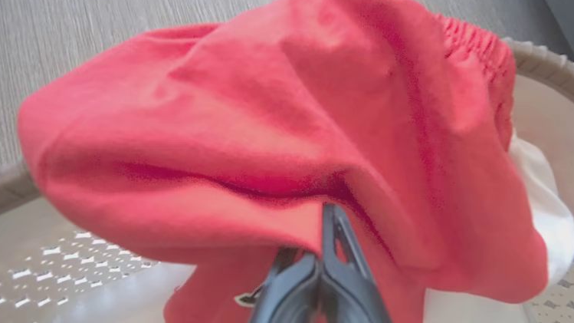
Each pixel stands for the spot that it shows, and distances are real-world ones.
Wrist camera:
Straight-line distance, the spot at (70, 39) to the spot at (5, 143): 9.5 centimetres.
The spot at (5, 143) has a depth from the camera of 29.1 centimetres.
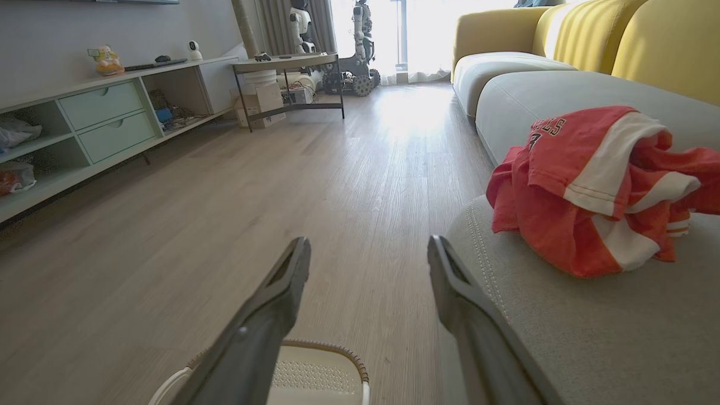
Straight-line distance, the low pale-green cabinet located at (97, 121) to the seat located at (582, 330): 194.4 centimetres.
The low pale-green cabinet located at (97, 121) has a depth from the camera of 143.1 centimetres.
